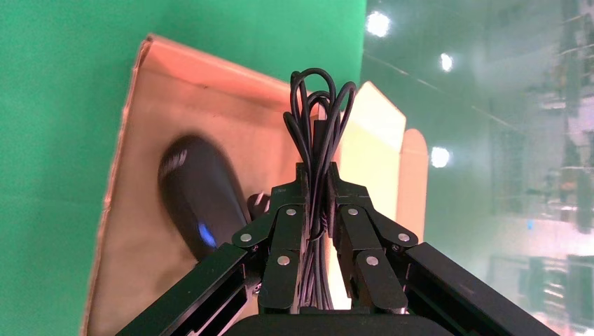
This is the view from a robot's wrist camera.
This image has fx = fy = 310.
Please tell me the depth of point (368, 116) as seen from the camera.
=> Roughly 38.0 centimeters
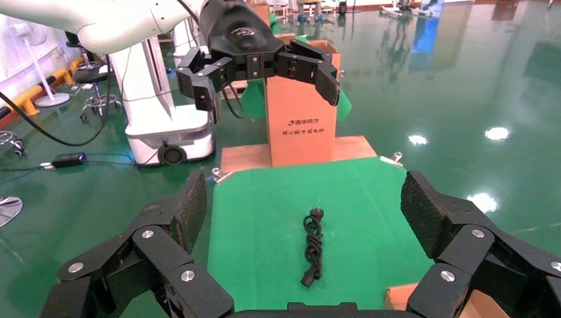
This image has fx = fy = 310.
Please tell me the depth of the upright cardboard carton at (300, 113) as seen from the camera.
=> Roughly 156.2 centimeters
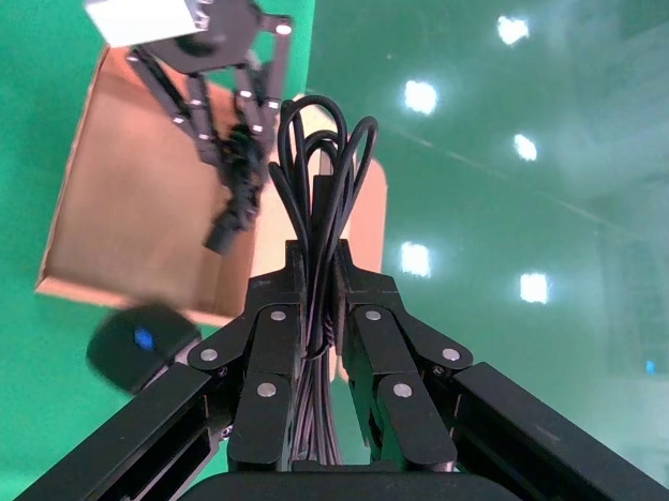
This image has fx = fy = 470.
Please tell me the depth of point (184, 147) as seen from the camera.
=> Roughly 48.8 centimeters
